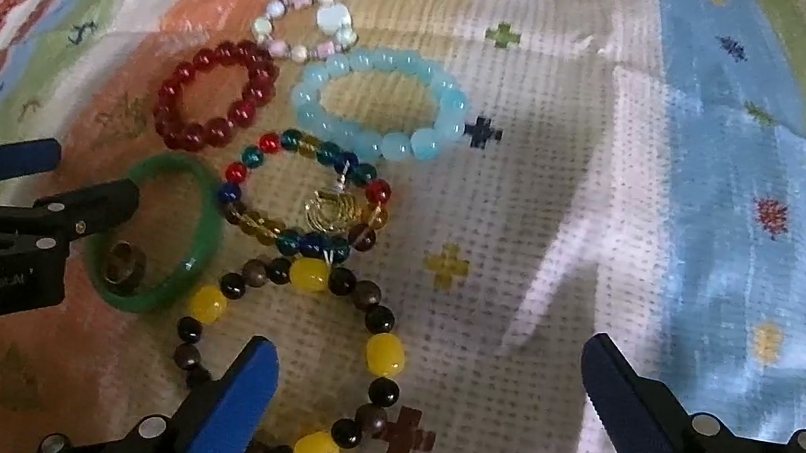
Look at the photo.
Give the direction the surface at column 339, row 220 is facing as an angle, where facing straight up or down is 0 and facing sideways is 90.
4 deg
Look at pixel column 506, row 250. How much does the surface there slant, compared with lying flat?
0 deg
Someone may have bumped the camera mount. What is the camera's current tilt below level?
66 deg
